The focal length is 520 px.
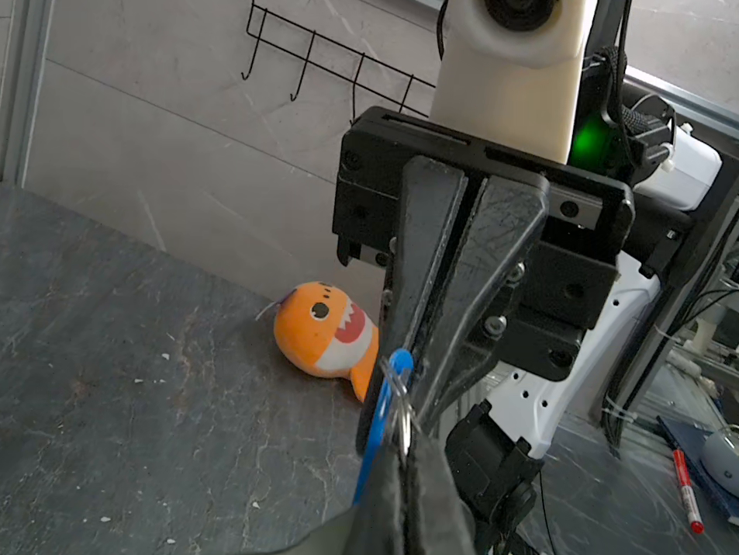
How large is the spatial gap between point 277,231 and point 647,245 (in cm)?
56.0

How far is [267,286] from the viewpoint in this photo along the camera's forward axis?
893 millimetres

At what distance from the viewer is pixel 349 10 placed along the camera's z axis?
2.255 ft

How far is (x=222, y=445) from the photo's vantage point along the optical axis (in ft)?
1.937

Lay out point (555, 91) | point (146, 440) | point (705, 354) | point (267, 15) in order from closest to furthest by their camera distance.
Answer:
point (555, 91)
point (146, 440)
point (267, 15)
point (705, 354)

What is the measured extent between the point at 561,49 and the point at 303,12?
2.190 feet

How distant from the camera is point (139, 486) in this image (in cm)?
52.8

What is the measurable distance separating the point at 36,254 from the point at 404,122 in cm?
70.4

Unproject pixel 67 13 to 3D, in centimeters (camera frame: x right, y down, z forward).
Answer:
(-45.5, -37.3, 76.7)

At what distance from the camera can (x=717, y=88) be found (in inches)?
25.12

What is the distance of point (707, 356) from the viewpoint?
1.185 meters

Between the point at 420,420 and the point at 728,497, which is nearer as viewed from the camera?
the point at 420,420

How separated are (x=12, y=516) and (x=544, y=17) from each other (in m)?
0.532

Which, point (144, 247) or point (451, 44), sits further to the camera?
point (144, 247)

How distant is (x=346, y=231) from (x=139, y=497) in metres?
0.420

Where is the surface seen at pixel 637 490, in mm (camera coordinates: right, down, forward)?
(376, 270, 757)

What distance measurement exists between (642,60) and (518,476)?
1.693ft

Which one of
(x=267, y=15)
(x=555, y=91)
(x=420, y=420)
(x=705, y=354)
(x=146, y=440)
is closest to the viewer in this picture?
(x=420, y=420)

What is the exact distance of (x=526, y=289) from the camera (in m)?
0.185

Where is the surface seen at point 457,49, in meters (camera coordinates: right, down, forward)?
(0.027, -0.066, 0.151)

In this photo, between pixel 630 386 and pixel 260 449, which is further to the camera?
pixel 630 386

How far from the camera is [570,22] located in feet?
0.377

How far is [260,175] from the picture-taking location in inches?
32.22
